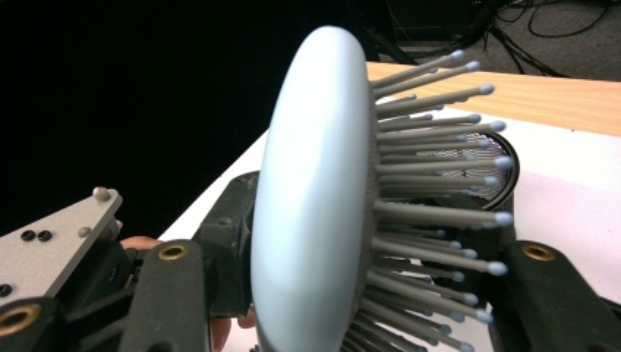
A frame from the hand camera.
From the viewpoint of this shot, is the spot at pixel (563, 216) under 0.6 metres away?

yes

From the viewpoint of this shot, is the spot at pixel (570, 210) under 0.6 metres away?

yes

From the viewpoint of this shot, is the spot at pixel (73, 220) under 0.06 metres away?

no

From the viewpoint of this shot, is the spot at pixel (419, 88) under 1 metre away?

yes

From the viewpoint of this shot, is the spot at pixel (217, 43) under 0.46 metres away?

no

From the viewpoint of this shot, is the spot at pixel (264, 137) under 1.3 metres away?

yes

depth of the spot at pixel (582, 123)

0.330 metres

